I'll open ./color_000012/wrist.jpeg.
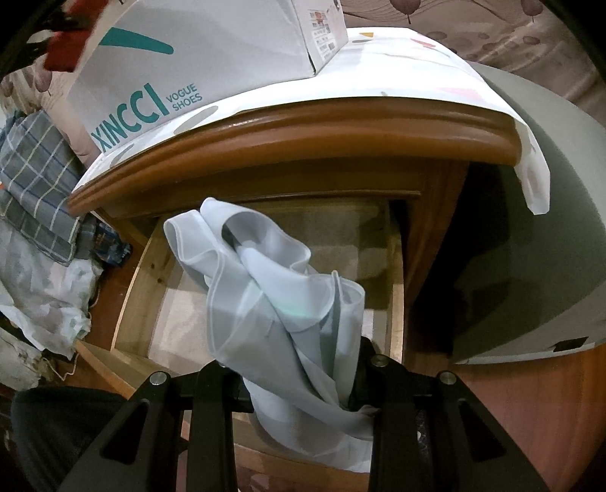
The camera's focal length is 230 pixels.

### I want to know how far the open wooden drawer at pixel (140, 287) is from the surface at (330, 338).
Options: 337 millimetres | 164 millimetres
337 millimetres

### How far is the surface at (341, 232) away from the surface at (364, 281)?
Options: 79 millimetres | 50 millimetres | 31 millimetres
79 millimetres

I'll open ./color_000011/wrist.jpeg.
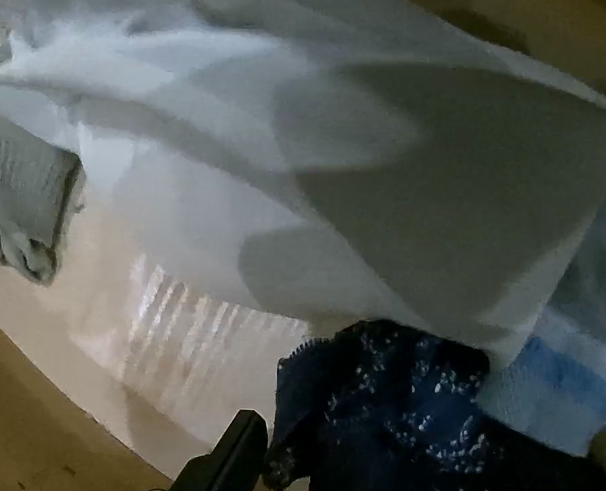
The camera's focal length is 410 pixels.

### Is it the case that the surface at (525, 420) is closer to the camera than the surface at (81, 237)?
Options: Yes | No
Yes

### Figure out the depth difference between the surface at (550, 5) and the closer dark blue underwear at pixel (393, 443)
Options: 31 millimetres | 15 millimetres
31 millimetres

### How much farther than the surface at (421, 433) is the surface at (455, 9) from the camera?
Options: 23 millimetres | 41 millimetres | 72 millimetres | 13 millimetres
41 millimetres

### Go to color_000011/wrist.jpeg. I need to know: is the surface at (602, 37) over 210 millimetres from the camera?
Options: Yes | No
No

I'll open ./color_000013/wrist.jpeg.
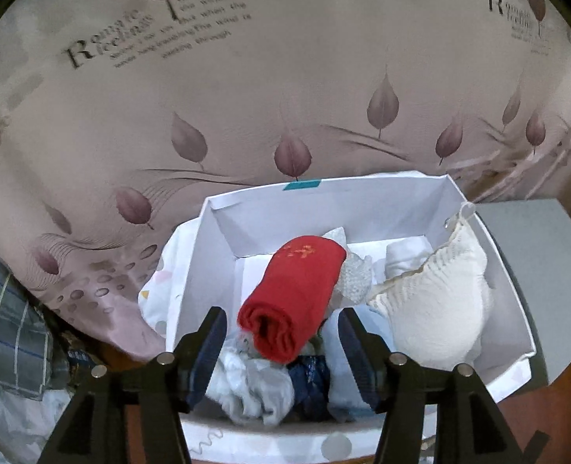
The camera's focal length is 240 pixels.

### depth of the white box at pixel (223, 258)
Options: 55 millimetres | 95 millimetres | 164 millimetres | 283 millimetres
283 millimetres

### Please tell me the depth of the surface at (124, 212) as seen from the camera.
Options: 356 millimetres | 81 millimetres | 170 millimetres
356 millimetres

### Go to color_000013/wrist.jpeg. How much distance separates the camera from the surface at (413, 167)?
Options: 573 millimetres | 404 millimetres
404 millimetres

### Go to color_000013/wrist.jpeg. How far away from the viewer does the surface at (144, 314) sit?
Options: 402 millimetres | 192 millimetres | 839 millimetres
402 millimetres

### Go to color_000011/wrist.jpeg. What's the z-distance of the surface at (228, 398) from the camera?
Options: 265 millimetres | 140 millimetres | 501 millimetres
140 millimetres

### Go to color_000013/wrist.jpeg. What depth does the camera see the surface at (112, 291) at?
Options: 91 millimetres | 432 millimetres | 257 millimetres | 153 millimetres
432 millimetres

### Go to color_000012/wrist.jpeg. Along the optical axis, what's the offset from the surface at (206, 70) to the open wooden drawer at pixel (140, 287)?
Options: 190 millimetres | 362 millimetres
190 millimetres

